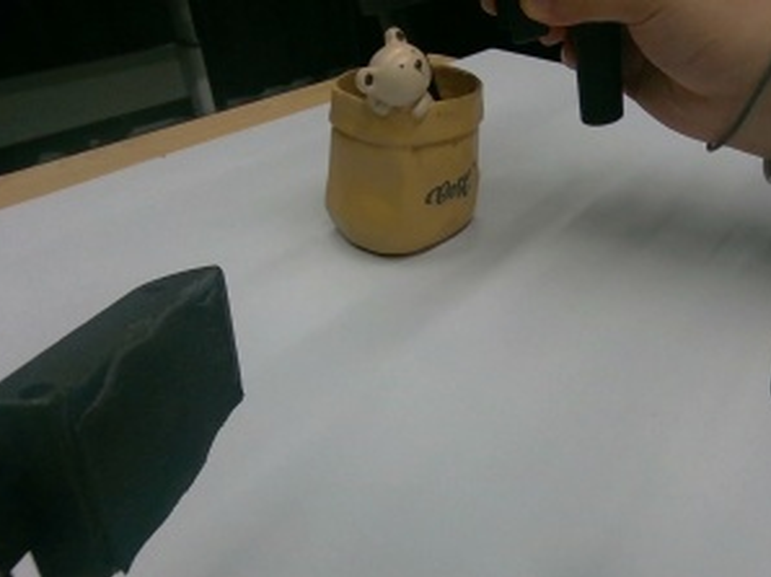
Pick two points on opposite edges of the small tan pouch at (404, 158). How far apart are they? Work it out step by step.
Actual size ≈ 7.5 cm
Edges: (330, 156), (478, 161)
Size in pixels = sqrt((478 - 330)^2 + (161 - 156)^2) = 148 px
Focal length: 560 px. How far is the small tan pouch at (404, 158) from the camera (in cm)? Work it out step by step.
Distance = focal length * actual size / size in pixels = 560 * 7.5 / 148 = 28.4 cm
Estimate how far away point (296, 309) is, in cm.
26.0
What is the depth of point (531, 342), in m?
0.247
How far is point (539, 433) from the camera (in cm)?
20.7
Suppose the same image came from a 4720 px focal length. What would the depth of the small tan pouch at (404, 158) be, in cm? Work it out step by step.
Distance = focal length * actual size / size in pixels = 4720 * 7.5 / 148 = 239.2 cm
